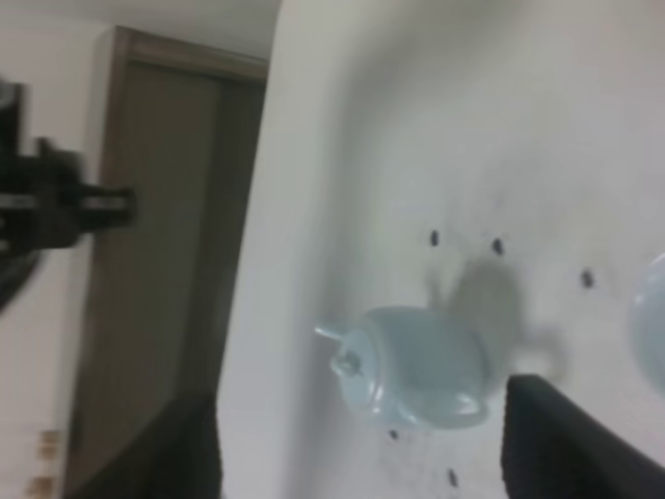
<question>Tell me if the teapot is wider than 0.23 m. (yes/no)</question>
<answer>no</answer>
